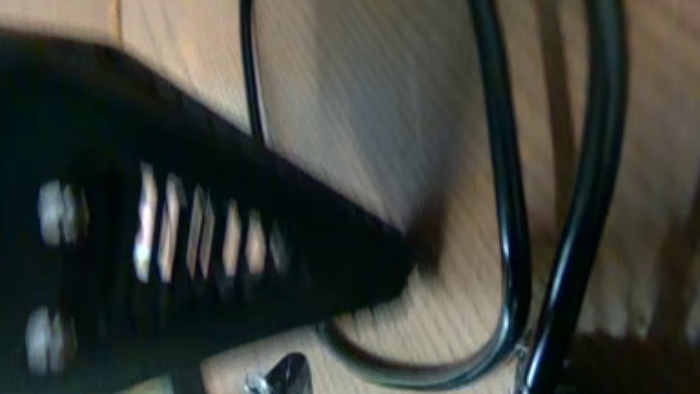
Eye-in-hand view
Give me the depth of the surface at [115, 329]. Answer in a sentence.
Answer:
Measured from the camera, the surface at [115, 329] is 10.4 cm away.
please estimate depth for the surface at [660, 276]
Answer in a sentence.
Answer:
The camera is separated from the surface at [660, 276] by 6.8 cm.
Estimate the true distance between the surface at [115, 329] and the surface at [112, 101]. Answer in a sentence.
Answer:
A straight line from the surface at [115, 329] to the surface at [112, 101] would be 3.9 cm long.
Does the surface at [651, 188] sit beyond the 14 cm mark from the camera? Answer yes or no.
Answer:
no
